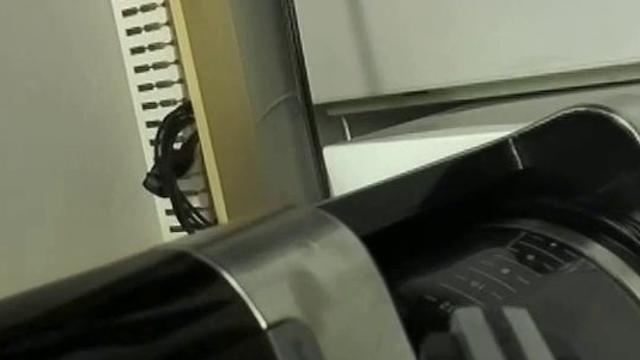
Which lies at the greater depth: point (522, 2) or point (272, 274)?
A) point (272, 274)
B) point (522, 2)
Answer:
B
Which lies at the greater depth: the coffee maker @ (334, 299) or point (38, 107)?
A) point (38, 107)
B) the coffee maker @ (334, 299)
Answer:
A
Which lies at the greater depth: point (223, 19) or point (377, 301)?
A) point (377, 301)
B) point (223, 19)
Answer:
B
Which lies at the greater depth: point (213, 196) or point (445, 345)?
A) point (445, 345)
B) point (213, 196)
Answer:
B
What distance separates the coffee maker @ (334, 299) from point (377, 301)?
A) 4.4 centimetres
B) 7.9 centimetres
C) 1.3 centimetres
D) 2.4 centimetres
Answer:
C
